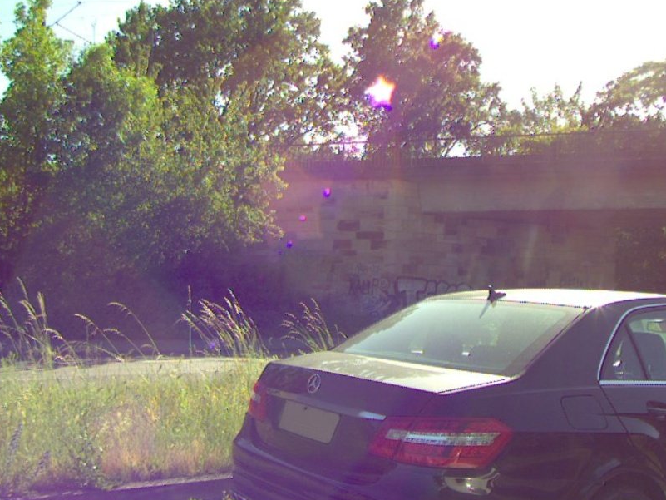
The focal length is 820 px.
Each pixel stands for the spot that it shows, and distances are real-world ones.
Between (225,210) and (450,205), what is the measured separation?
9.53 metres

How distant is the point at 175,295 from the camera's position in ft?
83.4

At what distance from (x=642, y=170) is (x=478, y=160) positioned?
554 cm

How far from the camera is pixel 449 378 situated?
132 inches

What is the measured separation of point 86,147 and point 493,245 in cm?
1670

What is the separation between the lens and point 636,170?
2981cm

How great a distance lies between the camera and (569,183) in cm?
3027

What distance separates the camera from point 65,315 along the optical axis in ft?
77.8

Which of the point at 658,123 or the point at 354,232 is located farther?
the point at 658,123

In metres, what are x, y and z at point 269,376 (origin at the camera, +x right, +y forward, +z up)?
(-0.23, 2.92, -0.44)

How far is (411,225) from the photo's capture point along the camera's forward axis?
31.1 m

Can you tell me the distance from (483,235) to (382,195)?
16.8 ft

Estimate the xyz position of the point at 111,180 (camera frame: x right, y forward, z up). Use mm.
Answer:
(-6874, 24900, 2050)

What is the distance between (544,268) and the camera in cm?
3537

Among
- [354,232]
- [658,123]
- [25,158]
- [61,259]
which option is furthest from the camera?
[658,123]

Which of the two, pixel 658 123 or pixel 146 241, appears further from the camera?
pixel 658 123

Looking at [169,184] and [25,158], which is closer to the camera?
[25,158]

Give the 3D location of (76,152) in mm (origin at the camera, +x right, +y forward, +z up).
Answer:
(-8127, 25346, 2970)

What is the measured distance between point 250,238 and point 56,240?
6213 millimetres

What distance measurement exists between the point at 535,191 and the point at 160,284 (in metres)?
13.9

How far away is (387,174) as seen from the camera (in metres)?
30.7

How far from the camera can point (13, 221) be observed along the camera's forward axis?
24070 millimetres

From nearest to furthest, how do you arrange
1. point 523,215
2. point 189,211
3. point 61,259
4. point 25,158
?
point 25,158 < point 61,259 < point 189,211 < point 523,215
